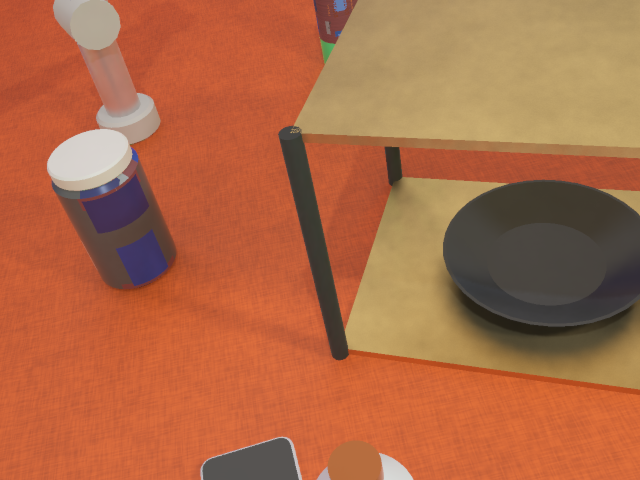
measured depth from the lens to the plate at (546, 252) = 26 in
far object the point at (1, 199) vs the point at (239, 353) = the point at (1, 199)
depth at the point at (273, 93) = 37 in
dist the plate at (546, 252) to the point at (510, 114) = 10 in
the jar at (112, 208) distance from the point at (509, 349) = 14 in
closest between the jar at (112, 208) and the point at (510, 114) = the point at (510, 114)
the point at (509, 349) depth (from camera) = 23 in
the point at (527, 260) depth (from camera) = 26 in
